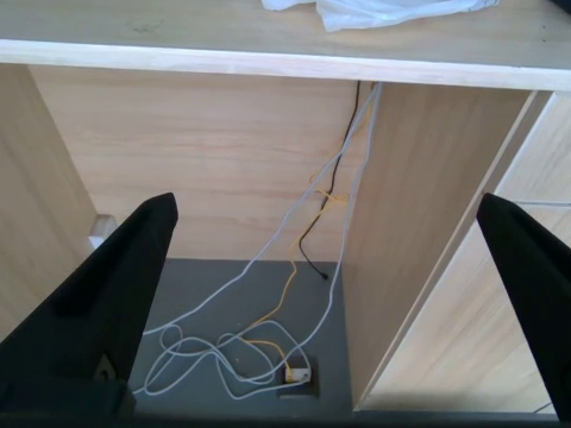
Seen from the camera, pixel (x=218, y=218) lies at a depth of 1174 mm.
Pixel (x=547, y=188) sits 380 mm from the camera.
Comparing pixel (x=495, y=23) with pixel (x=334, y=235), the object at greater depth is pixel (x=334, y=235).
